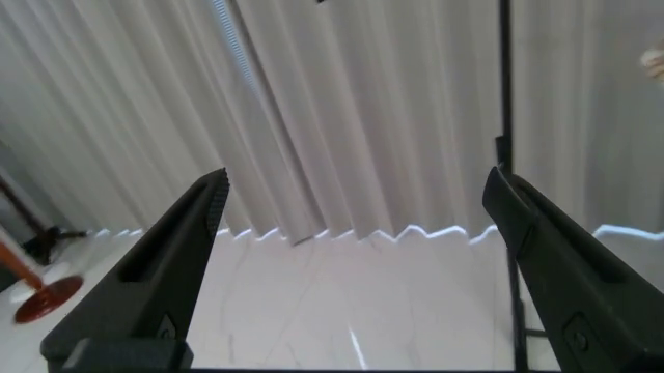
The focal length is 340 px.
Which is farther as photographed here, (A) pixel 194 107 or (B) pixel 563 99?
(A) pixel 194 107

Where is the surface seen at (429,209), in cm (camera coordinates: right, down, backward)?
(44.2, 9.3, -149.9)

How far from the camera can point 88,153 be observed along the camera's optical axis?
2028mm

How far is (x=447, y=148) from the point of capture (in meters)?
1.326

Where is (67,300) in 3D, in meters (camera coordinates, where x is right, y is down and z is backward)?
(-1.474, 0.631, -1.864)

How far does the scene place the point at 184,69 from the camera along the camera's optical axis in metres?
1.526

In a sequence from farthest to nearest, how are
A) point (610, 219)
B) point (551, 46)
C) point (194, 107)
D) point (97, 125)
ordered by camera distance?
point (97, 125)
point (194, 107)
point (610, 219)
point (551, 46)

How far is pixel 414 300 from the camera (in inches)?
49.29

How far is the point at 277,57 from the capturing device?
132.5 centimetres

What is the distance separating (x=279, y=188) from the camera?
166.0cm

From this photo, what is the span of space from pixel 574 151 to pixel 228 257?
1632 millimetres

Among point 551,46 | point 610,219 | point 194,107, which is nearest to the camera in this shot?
point 551,46

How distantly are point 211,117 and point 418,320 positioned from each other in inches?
50.30

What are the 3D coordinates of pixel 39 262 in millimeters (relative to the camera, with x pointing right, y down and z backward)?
(-2068, 525, -2362)

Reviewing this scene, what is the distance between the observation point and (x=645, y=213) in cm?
119.0

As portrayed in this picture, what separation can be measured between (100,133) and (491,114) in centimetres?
201.0

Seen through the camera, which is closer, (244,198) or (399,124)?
(399,124)

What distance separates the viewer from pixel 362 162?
4.774ft

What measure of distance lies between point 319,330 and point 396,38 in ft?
3.575

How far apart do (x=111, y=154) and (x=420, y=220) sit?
179.0 cm

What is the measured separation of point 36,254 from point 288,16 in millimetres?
2614

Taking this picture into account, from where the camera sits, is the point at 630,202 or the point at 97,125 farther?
the point at 97,125

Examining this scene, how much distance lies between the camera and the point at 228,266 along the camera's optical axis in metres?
1.745
